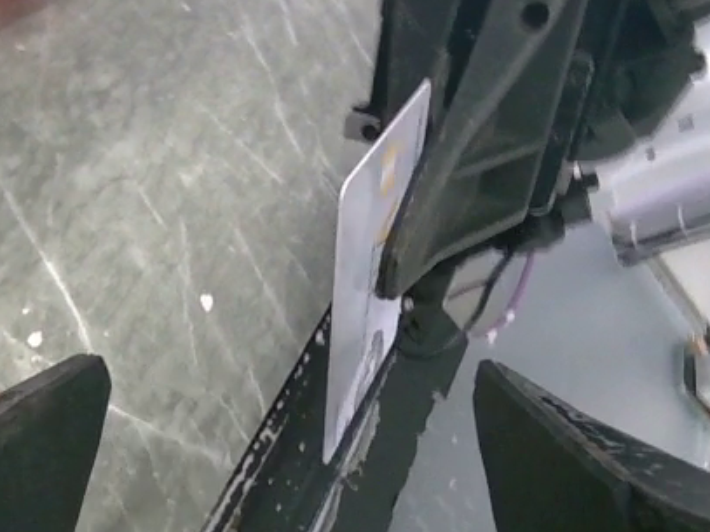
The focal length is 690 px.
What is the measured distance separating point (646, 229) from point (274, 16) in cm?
50.0

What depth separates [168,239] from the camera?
41.0cm

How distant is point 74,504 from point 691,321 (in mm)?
933

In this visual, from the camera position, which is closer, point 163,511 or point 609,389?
point 163,511

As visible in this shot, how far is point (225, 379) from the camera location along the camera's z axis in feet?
1.33

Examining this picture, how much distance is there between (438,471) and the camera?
0.50 m

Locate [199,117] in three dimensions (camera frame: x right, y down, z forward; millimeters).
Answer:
(-105, -99, 457)

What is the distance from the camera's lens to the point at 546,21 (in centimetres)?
18.0

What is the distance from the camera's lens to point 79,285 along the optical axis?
0.36m

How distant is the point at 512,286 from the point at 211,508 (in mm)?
371

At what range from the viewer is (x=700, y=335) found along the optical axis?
3.046ft

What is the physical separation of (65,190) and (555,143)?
0.27m

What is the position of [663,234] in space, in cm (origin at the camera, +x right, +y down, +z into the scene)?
(34.8, -3.5, 79.1)

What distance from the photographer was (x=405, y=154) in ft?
0.53

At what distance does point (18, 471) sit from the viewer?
10.7 centimetres

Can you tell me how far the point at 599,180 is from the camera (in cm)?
45.3

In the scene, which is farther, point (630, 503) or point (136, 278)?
point (136, 278)

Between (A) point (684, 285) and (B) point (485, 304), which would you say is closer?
(B) point (485, 304)

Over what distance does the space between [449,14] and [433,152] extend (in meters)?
0.04

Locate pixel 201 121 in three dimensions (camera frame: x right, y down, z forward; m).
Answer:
(-0.103, -0.097, 0.457)

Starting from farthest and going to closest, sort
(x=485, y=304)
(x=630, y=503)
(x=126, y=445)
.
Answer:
(x=485, y=304), (x=126, y=445), (x=630, y=503)

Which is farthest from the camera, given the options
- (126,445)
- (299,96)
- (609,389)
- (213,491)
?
(609,389)

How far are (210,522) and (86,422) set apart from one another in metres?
0.26
